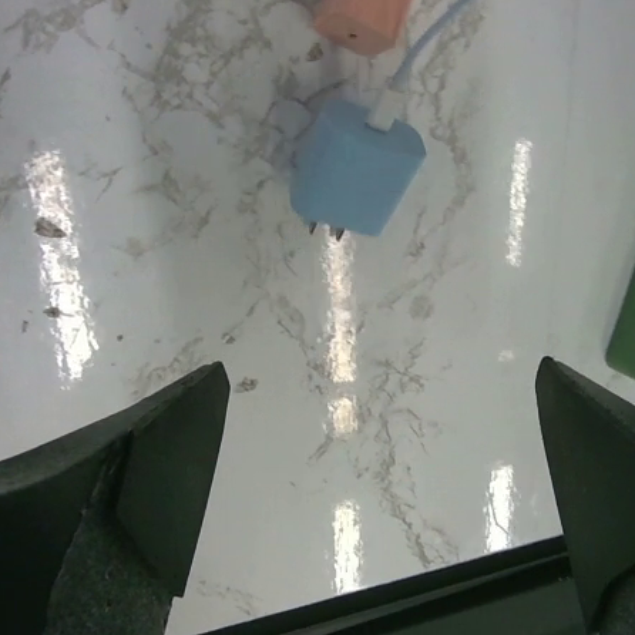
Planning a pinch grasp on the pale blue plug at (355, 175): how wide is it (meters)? 0.043 meters.
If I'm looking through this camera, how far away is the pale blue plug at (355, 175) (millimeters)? 214 millimeters.
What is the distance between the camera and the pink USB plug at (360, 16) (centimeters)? 19.4 centimeters.
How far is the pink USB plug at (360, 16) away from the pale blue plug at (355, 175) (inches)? 2.2 inches.
